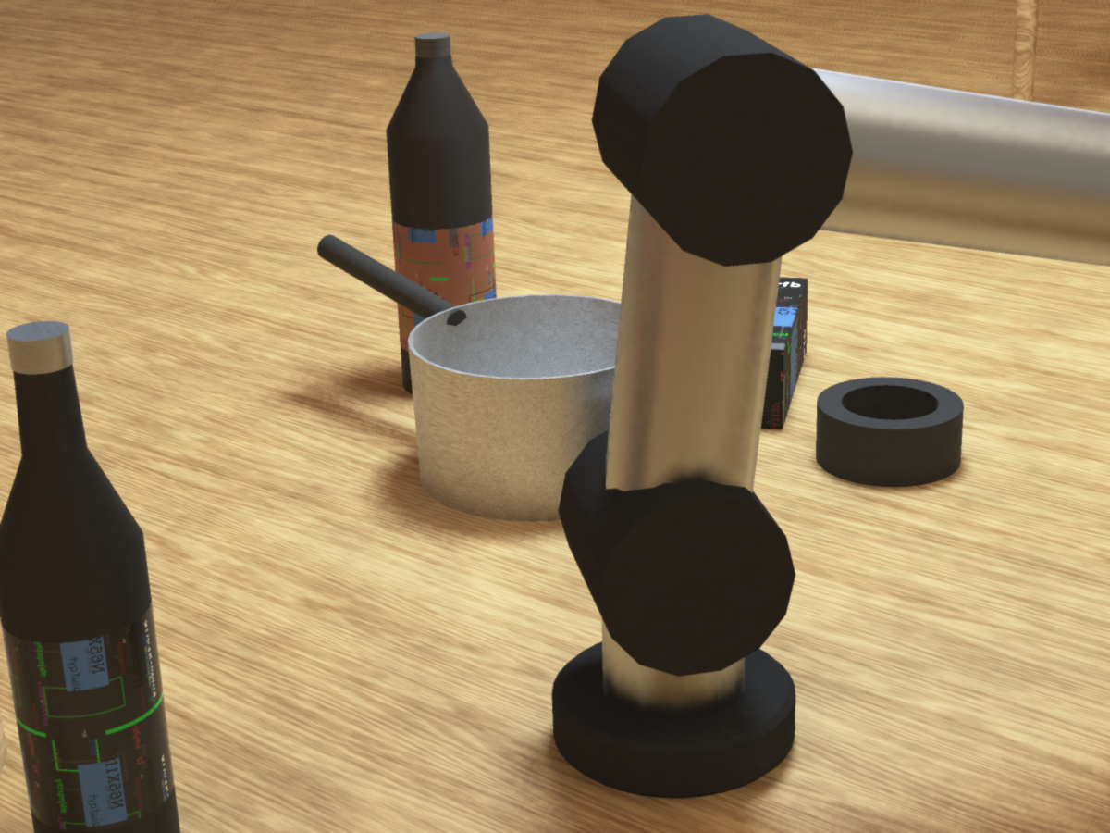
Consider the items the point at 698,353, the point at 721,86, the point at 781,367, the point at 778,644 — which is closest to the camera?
the point at 721,86

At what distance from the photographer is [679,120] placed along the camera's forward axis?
921mm

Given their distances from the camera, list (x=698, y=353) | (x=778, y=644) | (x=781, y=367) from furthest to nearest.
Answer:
(x=781, y=367) > (x=778, y=644) > (x=698, y=353)

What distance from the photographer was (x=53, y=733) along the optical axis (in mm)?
952

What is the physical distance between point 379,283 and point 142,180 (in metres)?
0.95

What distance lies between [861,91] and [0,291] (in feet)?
4.14

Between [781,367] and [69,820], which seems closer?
[69,820]

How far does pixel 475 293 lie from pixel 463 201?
0.276 ft

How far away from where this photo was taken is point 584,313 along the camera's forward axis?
60.66 inches

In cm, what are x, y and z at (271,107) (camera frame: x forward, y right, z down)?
(281.3, -42.6, -46.3)

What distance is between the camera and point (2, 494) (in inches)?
58.46

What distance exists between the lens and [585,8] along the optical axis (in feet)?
11.67

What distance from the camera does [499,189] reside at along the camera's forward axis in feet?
7.62

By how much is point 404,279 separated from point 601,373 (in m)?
0.26

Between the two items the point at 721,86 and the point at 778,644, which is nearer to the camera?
the point at 721,86

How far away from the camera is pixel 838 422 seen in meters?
1.45

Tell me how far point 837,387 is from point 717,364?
541 mm

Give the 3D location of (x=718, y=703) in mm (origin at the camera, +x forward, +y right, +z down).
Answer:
(1071, 93, 164)

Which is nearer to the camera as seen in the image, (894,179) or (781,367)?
(894,179)

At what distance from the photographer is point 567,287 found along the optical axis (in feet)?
6.37

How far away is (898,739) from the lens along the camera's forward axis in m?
1.10

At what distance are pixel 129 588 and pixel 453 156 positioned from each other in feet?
2.33

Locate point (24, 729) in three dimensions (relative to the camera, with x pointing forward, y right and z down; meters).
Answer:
(0.964, -0.273, 0.161)
